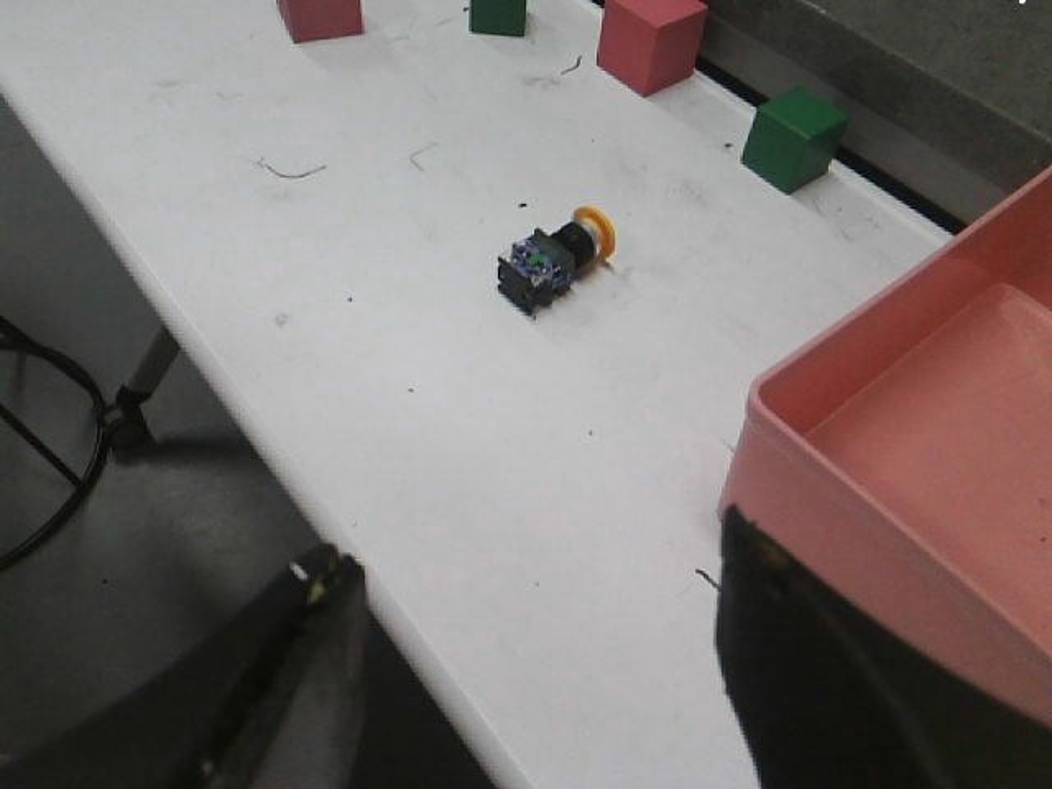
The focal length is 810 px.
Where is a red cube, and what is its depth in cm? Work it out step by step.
Pixel: (651, 36)
Edge pixels: (599, 47), (699, 47)
Apparent span = 699 - 599 = 100 px
Actual span: about 8.2 cm
Depth = focal length * actual span / apparent span = 810 * 8.2 / 100 = 66.4 cm
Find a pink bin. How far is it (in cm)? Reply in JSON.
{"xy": [893, 459], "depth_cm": 46.2}
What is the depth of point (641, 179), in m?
0.61
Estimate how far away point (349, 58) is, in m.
0.67
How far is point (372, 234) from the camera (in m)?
0.55
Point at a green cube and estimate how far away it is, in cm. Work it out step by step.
Pixel: (798, 130)
Edge pixels: (754, 116), (829, 161)
Apparent span = sqrt((829 - 754)^2 + (161 - 116)^2) = 87 px
Actual span: about 6.6 cm
Depth = focal length * actual span / apparent span = 810 * 6.6 / 87 = 61.4 cm
